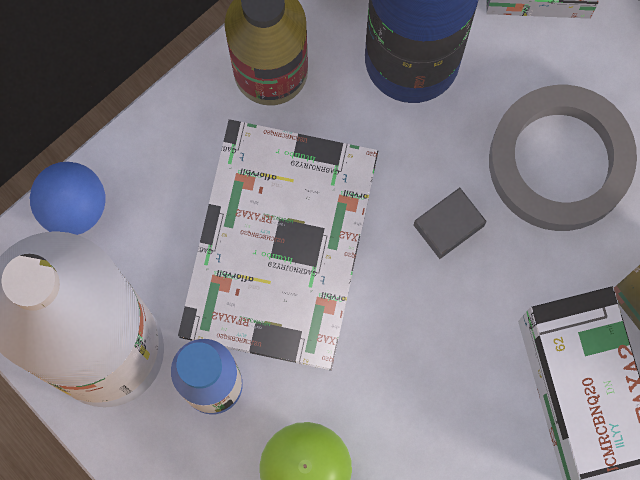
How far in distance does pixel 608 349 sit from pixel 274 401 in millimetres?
253

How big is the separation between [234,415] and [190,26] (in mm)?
1024

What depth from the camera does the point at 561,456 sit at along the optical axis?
3.668ft

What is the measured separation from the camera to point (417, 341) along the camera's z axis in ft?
3.81

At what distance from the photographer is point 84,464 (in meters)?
1.14

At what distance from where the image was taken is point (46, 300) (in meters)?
0.86

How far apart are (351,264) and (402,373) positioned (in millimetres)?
91

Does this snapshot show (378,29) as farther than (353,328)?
No

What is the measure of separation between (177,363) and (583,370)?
28.9cm

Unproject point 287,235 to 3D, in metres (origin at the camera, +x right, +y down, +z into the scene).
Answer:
(-0.025, -0.003, 1.164)

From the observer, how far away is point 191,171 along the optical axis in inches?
46.72

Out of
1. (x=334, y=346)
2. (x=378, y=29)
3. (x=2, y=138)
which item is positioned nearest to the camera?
(x=378, y=29)

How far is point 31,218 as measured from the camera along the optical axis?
1180 millimetres

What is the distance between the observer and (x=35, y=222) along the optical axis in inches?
46.43

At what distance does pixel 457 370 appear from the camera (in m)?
1.16

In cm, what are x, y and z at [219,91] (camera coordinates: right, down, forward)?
(-7.9, -11.7, 119.9)

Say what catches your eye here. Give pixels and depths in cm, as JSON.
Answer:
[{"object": "bottle", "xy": [76, 320], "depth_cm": 89.5}, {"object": "ball", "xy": [67, 198], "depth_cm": 112.5}]
